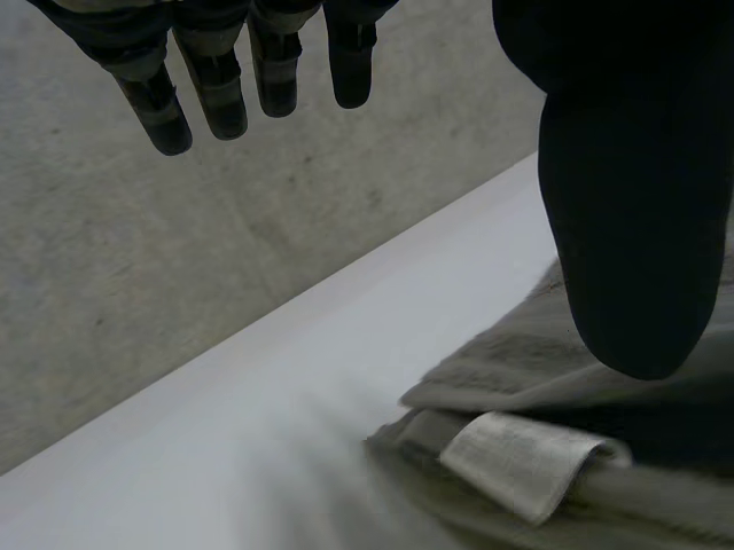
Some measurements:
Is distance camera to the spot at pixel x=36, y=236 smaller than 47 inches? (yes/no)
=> Yes.
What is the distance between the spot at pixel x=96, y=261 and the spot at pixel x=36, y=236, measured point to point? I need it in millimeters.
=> Just about 68 millimeters.
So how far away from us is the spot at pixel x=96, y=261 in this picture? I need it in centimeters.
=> The depth is 55.7 centimeters.
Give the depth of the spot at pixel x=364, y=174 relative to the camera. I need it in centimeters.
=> The spot at pixel x=364, y=174 sits about 70.4 centimeters away.
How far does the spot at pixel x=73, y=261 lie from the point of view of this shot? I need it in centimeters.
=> 54.6 centimeters or so.
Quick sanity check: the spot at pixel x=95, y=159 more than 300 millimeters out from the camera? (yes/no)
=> Yes.
